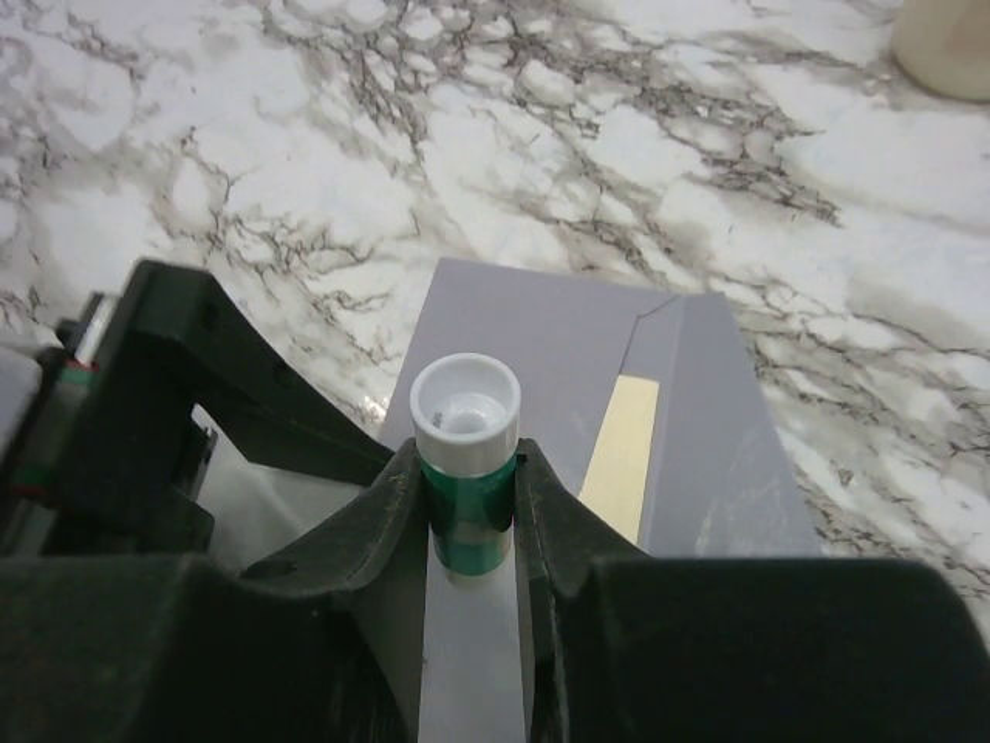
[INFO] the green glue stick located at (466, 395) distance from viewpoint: 4.3 in
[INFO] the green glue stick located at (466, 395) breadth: 0.7 in
